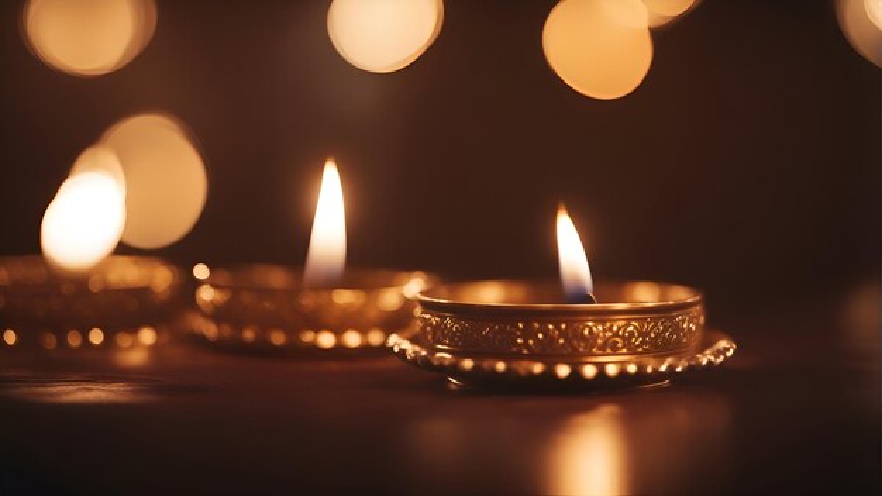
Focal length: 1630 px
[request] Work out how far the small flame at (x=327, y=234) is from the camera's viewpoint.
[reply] about 409 millimeters
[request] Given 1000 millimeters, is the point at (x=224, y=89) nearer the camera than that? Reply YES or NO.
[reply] YES
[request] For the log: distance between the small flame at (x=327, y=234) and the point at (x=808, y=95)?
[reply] about 219 millimeters
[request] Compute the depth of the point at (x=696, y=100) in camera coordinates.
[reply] about 558 millimeters
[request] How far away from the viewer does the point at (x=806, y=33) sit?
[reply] about 552 millimeters
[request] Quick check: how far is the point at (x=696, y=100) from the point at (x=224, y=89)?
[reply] about 170 millimeters
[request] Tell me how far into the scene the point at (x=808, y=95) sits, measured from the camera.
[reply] about 557 millimeters
